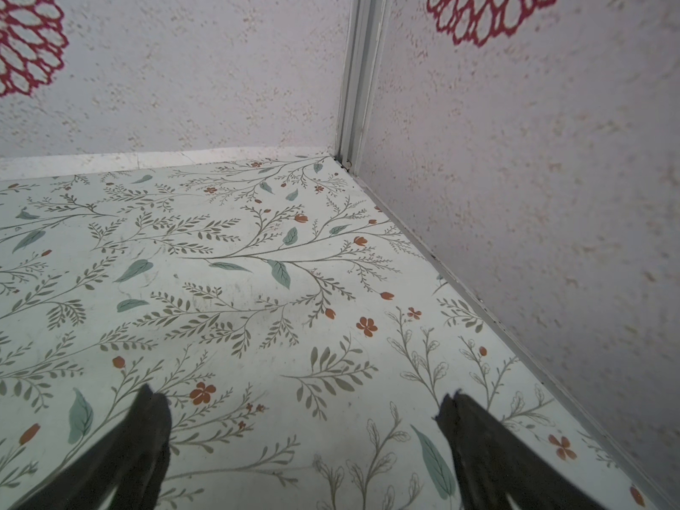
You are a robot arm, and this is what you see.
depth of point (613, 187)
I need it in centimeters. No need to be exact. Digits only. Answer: 23
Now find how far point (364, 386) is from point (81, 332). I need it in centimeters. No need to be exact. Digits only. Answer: 21
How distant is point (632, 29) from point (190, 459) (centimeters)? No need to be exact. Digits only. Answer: 37
